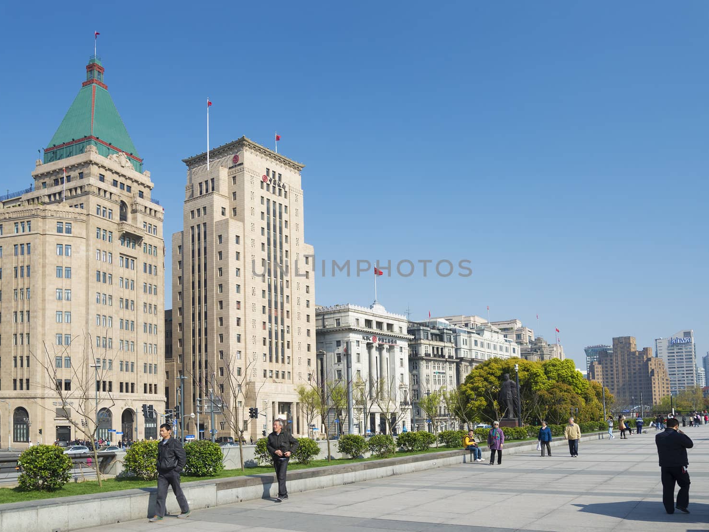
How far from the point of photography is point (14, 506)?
497 inches

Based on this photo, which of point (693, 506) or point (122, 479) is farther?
point (122, 479)

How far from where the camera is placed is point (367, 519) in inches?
555

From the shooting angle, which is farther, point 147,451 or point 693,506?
point 147,451

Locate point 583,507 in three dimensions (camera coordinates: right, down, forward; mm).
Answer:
(4885, 5161, 14903)

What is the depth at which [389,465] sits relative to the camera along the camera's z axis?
23.6m

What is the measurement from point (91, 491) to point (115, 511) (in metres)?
2.19

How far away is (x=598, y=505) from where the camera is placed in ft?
49.9

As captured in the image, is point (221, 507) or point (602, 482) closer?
point (221, 507)

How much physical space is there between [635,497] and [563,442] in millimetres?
30002

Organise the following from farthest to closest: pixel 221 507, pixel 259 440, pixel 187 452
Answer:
pixel 259 440 → pixel 187 452 → pixel 221 507

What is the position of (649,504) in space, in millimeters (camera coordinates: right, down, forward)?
(6488, 5231, 15335)

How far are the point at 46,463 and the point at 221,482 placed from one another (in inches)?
155

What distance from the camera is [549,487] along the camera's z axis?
63.1ft

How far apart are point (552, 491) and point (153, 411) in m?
45.5

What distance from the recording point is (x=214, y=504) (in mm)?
16368

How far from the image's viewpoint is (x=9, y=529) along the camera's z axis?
12180mm

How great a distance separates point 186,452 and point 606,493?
36.3 ft

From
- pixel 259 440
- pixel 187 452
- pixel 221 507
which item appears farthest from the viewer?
pixel 259 440

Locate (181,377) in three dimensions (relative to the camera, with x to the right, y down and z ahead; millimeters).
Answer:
(-16781, 10851, 68260)

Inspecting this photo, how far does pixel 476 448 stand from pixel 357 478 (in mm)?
9537

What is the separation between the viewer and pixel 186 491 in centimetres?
1574

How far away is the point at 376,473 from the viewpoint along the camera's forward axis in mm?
22695
